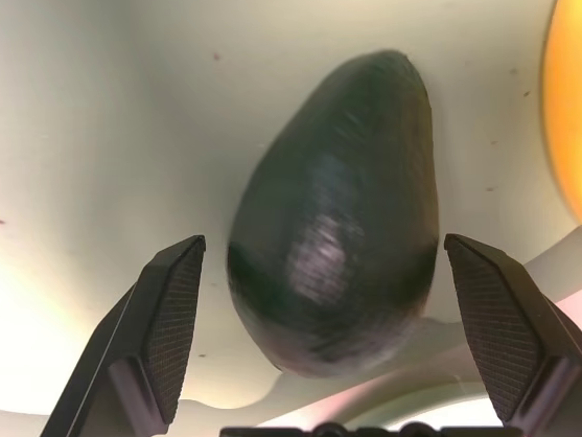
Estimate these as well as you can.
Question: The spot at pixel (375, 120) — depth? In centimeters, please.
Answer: 10.2

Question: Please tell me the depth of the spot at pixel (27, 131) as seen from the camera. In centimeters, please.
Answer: 11.9

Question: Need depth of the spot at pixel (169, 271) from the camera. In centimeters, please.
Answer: 9.4

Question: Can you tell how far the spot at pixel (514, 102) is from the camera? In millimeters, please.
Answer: 143

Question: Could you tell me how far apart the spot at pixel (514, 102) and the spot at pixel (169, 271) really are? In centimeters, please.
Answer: 12.8

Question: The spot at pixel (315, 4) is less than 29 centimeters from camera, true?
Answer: yes

